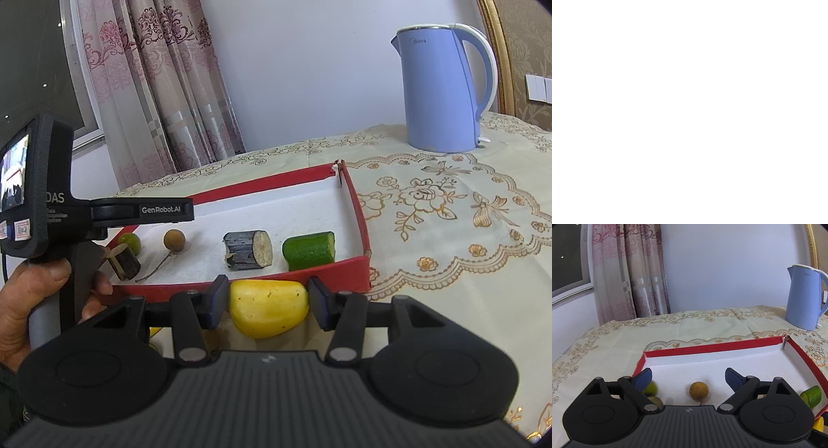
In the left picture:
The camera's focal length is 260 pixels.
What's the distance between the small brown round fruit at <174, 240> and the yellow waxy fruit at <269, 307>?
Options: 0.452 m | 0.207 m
0.207 m

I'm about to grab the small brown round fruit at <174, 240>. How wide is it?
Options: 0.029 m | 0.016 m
0.029 m

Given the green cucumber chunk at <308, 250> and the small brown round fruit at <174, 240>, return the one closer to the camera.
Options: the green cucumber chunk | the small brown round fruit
the green cucumber chunk

